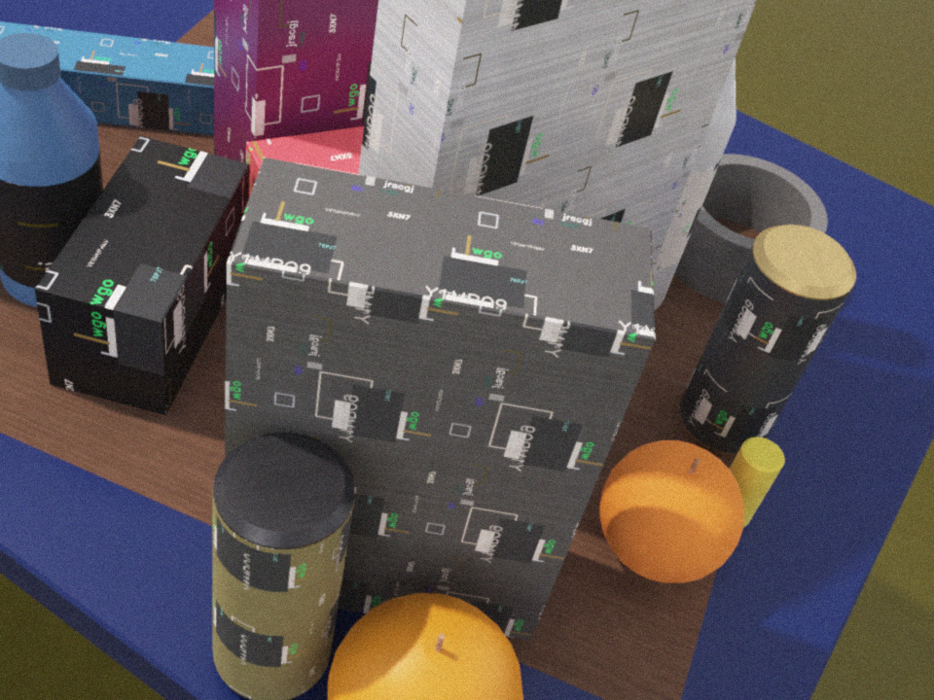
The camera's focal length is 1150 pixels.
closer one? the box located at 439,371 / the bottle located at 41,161 the box
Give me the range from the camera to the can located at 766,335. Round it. 58 centimetres
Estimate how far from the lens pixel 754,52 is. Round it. 240 centimetres
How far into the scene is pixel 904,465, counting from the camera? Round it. 67 centimetres
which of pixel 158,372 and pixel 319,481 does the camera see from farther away pixel 158,372
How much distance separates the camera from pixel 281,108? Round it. 65 centimetres
